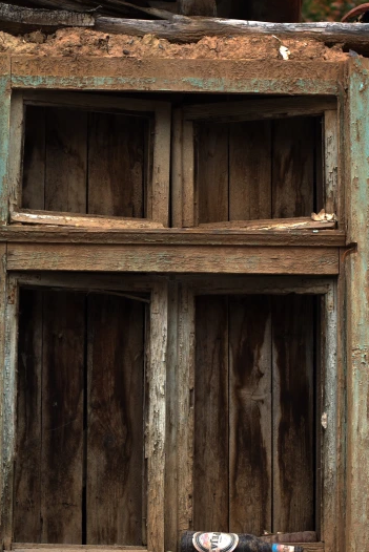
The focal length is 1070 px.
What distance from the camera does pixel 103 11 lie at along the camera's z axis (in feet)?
13.1

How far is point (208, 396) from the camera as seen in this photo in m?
4.02

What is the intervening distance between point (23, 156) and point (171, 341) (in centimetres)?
88

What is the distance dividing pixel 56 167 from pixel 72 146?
0.34 feet

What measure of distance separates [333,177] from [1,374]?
1415mm

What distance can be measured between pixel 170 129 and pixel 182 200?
278mm

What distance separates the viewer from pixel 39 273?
385 centimetres

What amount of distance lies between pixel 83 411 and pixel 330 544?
3.34 feet

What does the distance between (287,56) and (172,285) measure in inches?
37.4

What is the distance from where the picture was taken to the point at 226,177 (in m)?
4.13

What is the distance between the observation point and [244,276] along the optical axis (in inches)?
156

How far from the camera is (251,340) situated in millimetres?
4066

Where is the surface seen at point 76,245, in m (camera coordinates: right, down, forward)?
(-0.39, -0.11, 3.83)

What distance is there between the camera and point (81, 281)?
3.89m

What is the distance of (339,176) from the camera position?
3.97 metres

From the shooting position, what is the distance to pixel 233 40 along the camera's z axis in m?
3.97

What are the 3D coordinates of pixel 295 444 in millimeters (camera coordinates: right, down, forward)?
(419, 635, 4013)

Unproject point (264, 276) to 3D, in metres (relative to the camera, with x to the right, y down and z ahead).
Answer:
(0.29, 0.00, 3.95)
